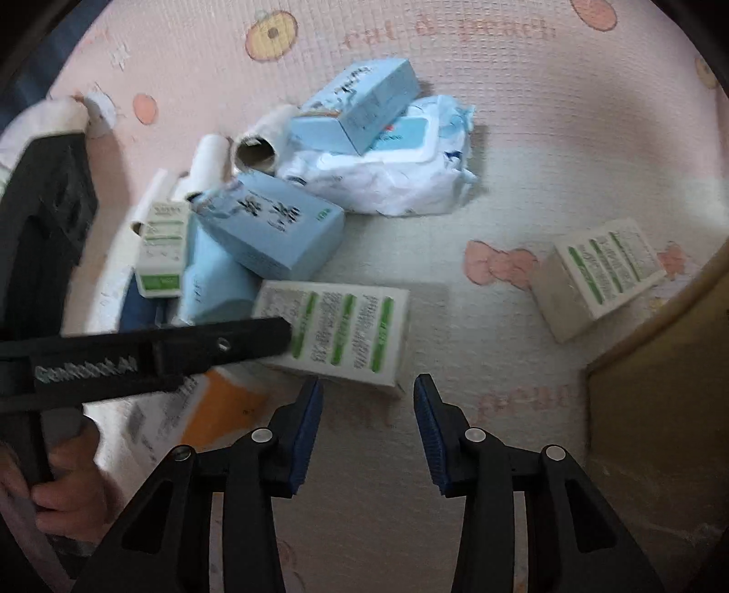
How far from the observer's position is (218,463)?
0.064 m

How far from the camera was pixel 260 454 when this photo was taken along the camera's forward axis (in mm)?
66

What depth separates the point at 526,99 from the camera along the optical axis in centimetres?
15.2

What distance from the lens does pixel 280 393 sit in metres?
0.166

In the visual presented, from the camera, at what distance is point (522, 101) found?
0.153 meters

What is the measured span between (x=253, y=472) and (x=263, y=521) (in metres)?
0.016

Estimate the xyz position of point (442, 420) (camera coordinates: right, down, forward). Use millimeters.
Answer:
(26, 37, 83)

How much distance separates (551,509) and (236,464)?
81 millimetres

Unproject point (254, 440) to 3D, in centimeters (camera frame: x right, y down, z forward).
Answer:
(-3.1, 3.9, 7.0)

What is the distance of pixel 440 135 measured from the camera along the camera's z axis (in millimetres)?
161

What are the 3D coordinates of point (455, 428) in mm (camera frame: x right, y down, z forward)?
(29, 38, 79)

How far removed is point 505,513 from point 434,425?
40 mm

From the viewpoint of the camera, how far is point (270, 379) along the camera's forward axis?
0.171 m

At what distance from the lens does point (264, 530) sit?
42 millimetres

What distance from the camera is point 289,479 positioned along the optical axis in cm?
6.1

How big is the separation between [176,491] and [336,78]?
251 mm
